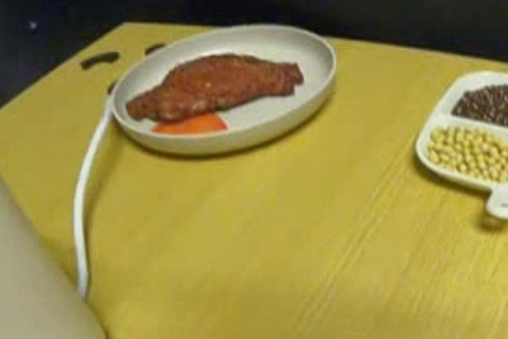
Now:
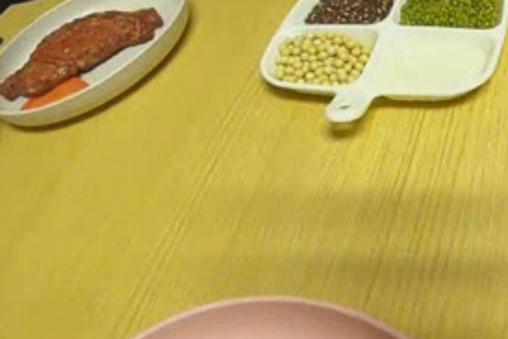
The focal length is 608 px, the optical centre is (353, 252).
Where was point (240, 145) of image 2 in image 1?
[389, 217]
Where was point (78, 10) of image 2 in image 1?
[216, 46]
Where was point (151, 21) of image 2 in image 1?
[293, 76]
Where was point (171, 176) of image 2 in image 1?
[319, 234]
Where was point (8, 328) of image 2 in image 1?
out of view
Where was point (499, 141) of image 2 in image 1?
out of view
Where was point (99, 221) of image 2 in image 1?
[239, 263]
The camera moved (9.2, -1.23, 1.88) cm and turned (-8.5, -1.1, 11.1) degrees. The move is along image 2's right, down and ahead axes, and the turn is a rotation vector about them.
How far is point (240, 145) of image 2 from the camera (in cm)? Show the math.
Same point in image 1: (389, 217)
Lens distortion: too large to triangulate
Depth ≈ 37.3 cm
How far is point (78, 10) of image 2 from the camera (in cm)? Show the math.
Same point in image 1: (216, 46)
Lens distortion: too large to triangulate
Depth ≈ 52.5 cm
